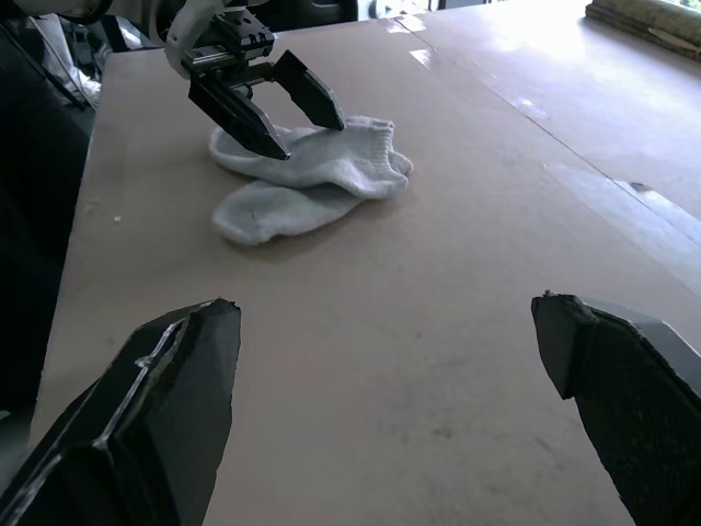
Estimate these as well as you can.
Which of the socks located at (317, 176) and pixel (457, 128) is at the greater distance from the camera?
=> pixel (457, 128)
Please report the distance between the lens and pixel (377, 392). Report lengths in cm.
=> 20.4 centimetres
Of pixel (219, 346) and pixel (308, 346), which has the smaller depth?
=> pixel (219, 346)
